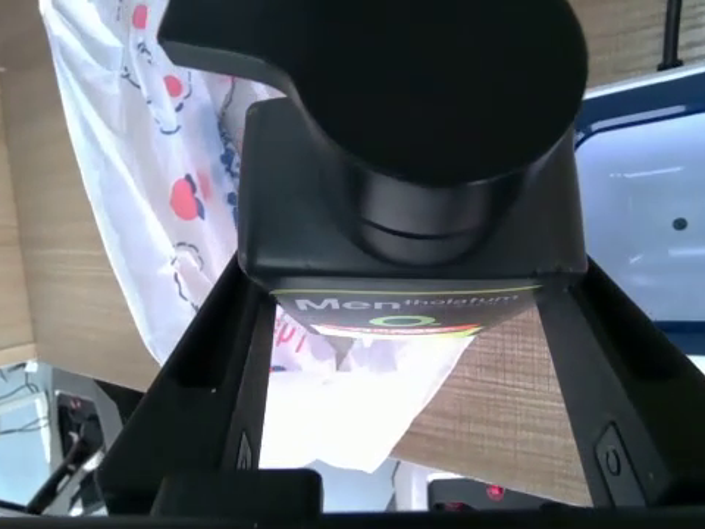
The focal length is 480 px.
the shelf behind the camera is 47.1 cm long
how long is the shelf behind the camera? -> 47.1 cm
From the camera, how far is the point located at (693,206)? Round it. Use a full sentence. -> Relative to the camera, the point located at (693,206) sits at a depth of 6 inches.
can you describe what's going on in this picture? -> a black gripper is holding a dark pump bottle above a wood-look surface. a white plastic bag with red and blue prints lies beside it, and part of a white tray with a blue rim shows on the right. some cables and equipment are visible along the bottom.
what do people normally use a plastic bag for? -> carrying or holding items
